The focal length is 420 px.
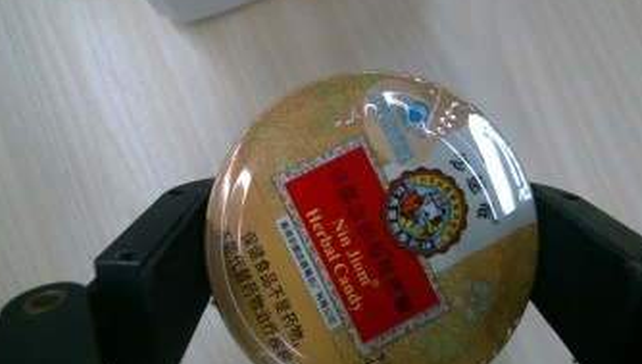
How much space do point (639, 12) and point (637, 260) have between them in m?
0.203

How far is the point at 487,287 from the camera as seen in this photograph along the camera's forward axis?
8.1 cm

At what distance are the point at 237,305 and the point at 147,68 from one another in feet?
0.476

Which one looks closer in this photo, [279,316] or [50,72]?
[279,316]

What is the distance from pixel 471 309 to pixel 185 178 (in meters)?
0.142

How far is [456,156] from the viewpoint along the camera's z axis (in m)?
0.080

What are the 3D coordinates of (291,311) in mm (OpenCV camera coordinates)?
(-6, 24, 79)

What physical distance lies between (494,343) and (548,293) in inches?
0.65

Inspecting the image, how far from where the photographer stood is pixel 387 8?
0.196 metres

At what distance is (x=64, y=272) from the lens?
7.16 inches

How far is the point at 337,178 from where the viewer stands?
8.0 cm

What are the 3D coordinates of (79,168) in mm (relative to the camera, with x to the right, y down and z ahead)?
(-106, -6, 184)

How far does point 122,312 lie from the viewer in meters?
0.066

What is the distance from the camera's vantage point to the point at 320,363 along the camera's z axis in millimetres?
79

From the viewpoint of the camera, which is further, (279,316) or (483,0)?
(483,0)

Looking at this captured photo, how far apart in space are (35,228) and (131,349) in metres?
0.147

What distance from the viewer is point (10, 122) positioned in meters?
0.183

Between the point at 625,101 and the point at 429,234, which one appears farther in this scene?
the point at 625,101

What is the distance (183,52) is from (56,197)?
8.4 centimetres

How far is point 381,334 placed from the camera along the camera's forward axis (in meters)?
0.079

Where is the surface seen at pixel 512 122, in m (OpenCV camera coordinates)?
(0.092, -0.029, 0.199)
